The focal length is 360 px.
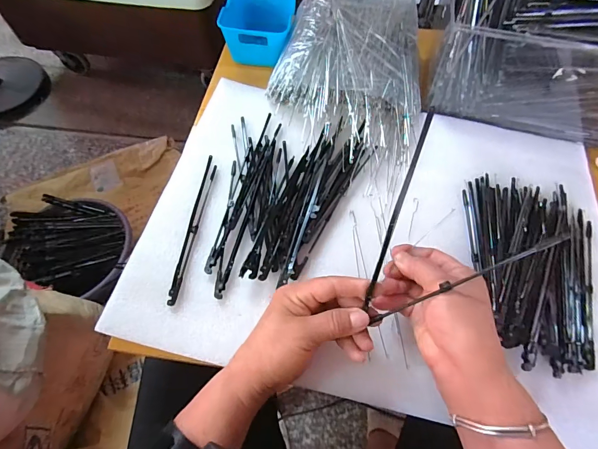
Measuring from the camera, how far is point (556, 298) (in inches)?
14.43

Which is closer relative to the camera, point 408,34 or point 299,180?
point 299,180

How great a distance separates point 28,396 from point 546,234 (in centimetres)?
63.6

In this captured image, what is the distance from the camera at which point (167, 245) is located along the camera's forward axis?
0.38 m

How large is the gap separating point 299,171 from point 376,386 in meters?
0.25

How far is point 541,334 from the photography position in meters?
0.34

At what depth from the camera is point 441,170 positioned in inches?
18.09

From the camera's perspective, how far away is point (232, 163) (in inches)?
17.50

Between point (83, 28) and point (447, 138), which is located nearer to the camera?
point (447, 138)

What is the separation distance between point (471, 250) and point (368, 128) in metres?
0.19

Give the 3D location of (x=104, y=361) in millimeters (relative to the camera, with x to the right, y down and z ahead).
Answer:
(-402, 280, 732)

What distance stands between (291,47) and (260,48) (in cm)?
5.2

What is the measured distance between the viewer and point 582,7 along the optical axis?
41.8 centimetres

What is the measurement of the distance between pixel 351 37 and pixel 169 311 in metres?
0.42

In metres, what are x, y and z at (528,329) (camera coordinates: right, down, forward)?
(0.214, 0.098, 0.340)

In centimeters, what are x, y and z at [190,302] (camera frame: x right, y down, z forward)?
(-11.0, 7.8, 35.9)

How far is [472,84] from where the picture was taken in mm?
465

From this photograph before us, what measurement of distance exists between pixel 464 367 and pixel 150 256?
1.004 ft

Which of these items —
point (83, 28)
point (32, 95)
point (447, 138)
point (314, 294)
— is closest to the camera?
point (314, 294)

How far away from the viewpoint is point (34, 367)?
1.455 ft

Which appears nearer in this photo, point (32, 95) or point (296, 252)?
point (296, 252)

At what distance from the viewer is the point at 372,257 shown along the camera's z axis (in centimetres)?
39.2

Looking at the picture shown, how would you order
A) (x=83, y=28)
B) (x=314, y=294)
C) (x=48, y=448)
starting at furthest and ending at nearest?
(x=83, y=28)
(x=48, y=448)
(x=314, y=294)
